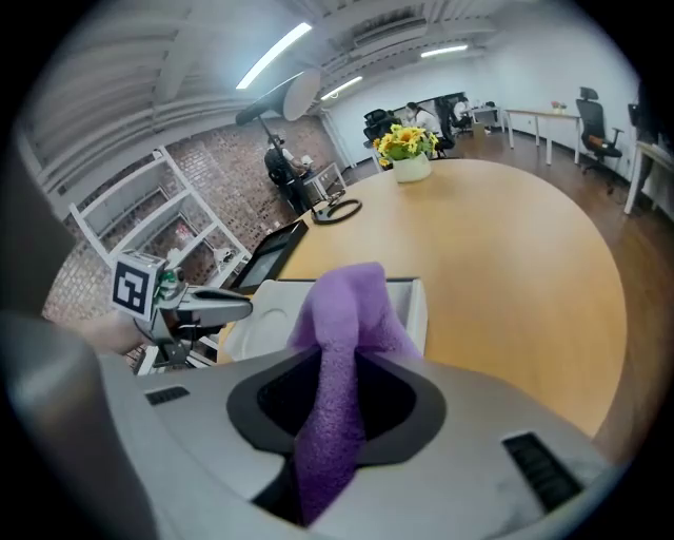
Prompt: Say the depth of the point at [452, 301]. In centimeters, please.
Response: Roughly 17 cm.

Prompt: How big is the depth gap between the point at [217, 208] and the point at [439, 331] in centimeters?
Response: The gap is 171 cm.

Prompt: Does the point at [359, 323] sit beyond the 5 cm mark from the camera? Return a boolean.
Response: True

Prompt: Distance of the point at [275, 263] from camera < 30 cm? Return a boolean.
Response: False

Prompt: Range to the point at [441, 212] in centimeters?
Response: It's roughly 30 cm from the lens.

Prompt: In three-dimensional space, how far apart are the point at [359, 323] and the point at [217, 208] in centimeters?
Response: About 261 cm.

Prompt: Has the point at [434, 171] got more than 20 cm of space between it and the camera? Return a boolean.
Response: True

